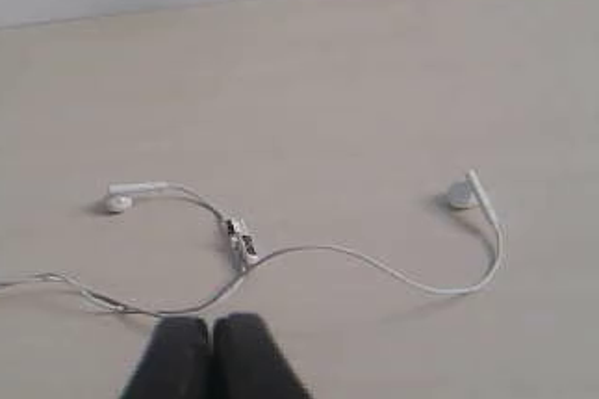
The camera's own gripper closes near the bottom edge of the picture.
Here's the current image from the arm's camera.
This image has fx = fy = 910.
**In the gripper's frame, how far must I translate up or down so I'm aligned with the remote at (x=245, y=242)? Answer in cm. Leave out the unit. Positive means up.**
-14.8

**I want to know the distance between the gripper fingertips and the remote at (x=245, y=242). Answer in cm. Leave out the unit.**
35.9

